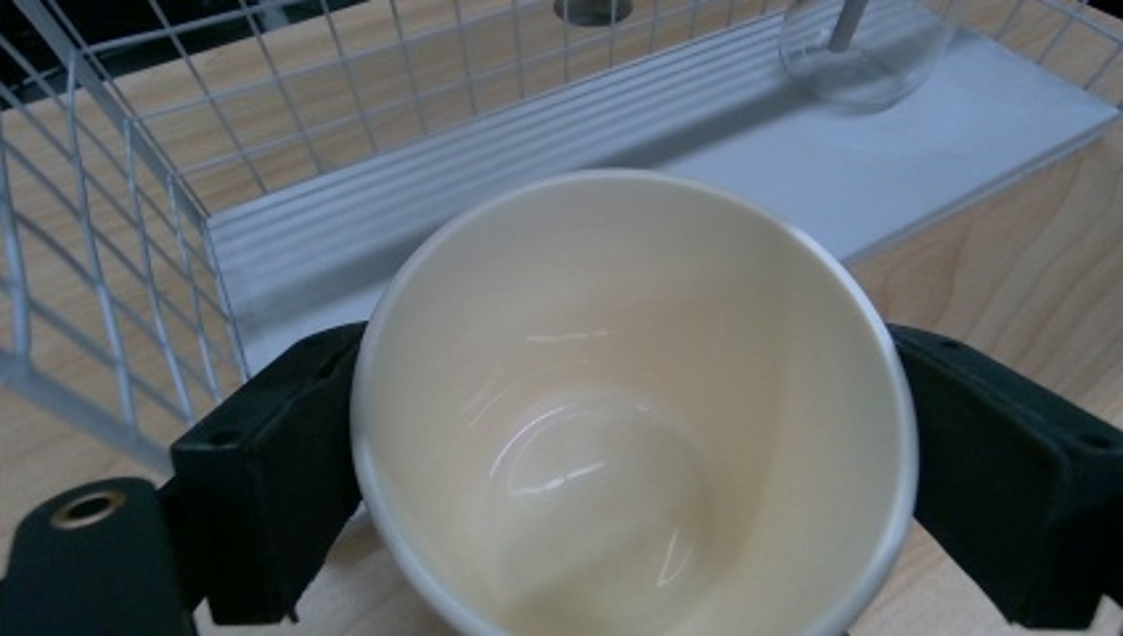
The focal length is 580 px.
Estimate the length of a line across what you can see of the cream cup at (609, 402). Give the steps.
Actual size ≈ 7.8 cm
Edges: (353, 402), (912, 402)
Apparent size = 912 - 353 = 559 px
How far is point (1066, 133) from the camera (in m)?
0.26
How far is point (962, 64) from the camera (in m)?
0.29
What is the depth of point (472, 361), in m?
0.10
